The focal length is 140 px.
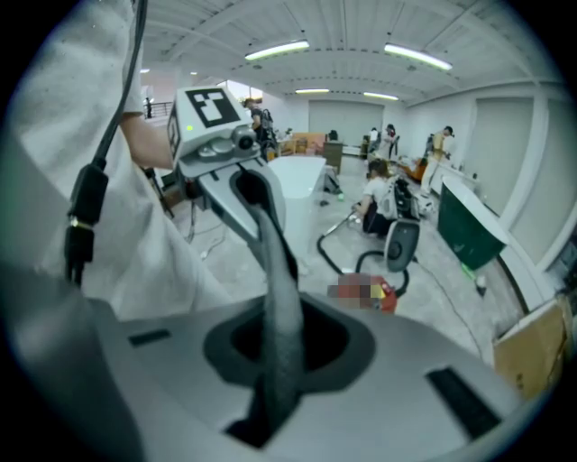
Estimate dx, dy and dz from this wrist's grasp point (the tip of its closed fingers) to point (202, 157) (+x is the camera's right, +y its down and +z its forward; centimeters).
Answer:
(-8.7, -12.5, 1.0)

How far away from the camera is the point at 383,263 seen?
3.395ft

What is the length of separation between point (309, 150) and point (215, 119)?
657.2 centimetres

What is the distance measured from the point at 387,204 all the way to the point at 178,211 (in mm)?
2898

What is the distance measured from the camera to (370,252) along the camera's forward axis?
3.500 feet

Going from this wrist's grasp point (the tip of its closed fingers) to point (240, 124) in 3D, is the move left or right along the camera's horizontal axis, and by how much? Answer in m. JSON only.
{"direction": "left", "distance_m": 0.053}

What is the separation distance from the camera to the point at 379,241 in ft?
4.155

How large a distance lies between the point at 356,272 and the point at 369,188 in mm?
816

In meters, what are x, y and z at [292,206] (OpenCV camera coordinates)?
(0.000, -0.129, 0.851)

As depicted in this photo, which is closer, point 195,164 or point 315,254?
point 195,164

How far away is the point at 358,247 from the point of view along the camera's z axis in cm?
121.2

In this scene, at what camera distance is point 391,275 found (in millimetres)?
943

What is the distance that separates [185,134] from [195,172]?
38 mm

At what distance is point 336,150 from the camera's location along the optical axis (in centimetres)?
277.9

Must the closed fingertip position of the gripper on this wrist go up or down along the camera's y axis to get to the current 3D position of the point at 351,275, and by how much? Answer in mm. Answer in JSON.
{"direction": "down", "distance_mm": 164}

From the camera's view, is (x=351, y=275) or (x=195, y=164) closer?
(x=195, y=164)

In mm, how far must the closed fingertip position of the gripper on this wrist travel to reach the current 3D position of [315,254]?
1101

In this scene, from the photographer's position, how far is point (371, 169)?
1228 millimetres

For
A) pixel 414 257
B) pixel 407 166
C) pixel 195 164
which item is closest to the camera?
pixel 195 164

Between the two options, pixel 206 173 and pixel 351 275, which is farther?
pixel 351 275

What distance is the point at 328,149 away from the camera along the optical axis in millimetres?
2808

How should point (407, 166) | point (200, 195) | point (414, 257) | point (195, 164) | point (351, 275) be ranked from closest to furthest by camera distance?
point (195, 164)
point (200, 195)
point (351, 275)
point (414, 257)
point (407, 166)

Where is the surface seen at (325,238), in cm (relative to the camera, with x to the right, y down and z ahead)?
(33.4, 12.2, 133.2)

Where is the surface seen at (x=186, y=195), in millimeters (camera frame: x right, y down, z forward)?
(-129, -38, 137)

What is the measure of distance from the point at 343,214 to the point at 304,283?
1114mm

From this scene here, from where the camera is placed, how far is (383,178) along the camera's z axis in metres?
1.130

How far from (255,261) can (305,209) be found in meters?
0.622
